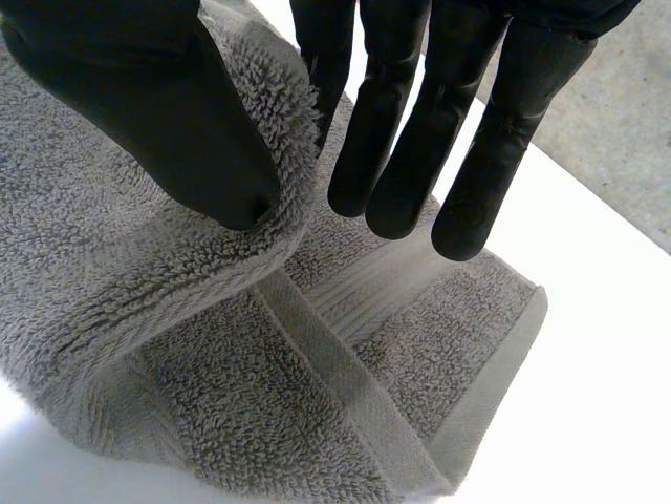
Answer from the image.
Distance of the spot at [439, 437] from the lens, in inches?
Close to 7.3 in.
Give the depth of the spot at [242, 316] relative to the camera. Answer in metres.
Maybe 0.177 m.
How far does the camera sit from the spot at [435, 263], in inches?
It's about 10.1 in away.
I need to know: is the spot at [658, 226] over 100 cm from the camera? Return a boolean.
false
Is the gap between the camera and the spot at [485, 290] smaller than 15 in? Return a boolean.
true
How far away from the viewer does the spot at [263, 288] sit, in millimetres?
The depth is 189 mm.
